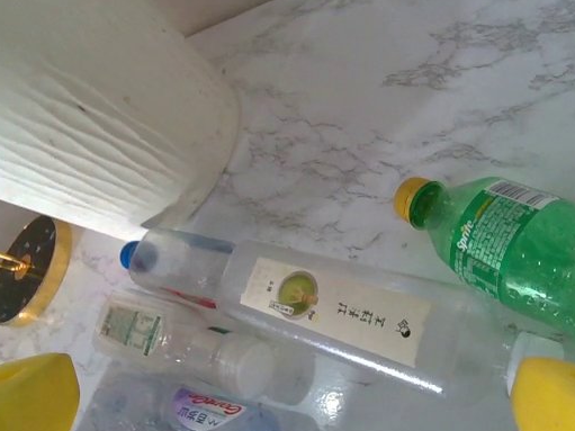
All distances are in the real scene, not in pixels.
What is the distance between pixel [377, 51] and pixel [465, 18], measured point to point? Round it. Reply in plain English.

About 8 centimetres.

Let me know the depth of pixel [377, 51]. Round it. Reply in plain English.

The camera is 39 centimetres from pixel [377, 51].

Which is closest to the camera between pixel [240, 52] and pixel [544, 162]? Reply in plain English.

It's pixel [544, 162].

